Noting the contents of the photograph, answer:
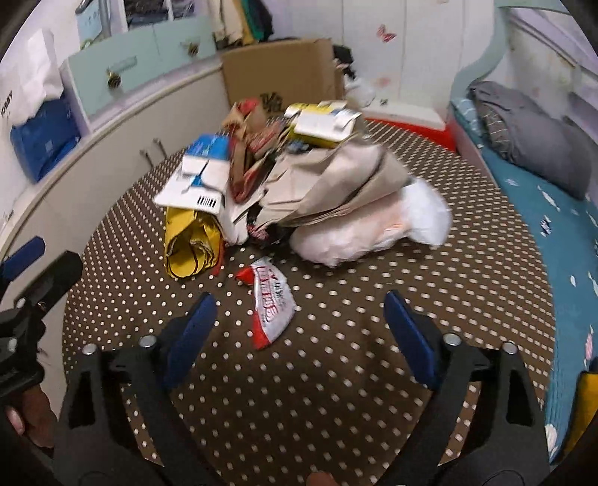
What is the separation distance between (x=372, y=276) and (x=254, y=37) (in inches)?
50.29

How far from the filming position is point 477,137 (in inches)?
35.08

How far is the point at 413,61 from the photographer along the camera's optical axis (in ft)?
3.452

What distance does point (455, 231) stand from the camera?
0.598 feet

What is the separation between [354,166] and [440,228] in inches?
3.55

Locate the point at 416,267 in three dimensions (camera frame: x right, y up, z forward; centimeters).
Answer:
(9.1, -2.9, 16.4)

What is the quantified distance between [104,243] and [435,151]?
46.4 cm

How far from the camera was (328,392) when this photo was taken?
0.113 m

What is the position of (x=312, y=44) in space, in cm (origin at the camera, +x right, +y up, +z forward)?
(4.4, 69.8, 65.5)

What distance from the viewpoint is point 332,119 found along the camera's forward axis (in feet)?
0.797

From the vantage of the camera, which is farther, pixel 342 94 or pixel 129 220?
pixel 342 94

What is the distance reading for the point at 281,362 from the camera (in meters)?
0.128

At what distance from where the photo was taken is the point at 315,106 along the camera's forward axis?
265 millimetres

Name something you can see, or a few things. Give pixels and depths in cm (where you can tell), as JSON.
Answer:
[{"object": "yellow paper bag", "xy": [190, 243]}, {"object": "white plastic bag", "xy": [373, 228], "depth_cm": 14.7}]

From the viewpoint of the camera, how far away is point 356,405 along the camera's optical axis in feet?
0.345

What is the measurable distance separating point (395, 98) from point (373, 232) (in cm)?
158.7

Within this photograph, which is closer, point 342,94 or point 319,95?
point 319,95

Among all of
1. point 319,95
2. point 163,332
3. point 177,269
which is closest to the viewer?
point 163,332
